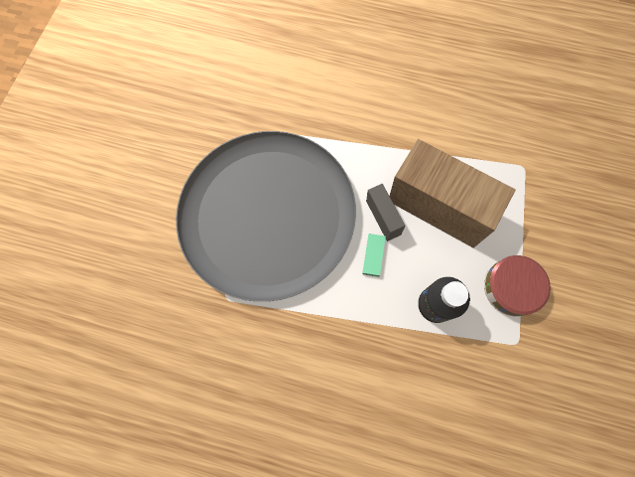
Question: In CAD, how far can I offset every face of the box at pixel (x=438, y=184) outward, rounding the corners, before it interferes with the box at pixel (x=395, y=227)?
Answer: 7 mm.

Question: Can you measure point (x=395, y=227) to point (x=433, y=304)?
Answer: 125 mm.

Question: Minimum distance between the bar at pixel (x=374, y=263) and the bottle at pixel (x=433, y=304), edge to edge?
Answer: 65 mm.

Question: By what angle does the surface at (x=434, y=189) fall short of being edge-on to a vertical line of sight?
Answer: 89 degrees.

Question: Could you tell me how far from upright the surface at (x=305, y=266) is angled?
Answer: 89 degrees.

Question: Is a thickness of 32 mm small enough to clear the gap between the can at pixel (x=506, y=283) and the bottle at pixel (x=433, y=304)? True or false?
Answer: True.

